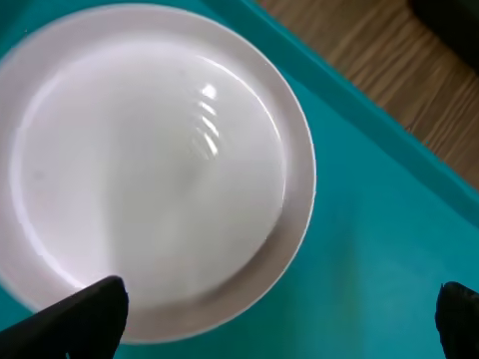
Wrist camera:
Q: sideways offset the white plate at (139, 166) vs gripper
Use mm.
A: 86mm left.
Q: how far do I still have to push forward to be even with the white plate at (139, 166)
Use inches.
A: About 4.2in.
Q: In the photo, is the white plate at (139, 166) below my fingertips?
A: No.
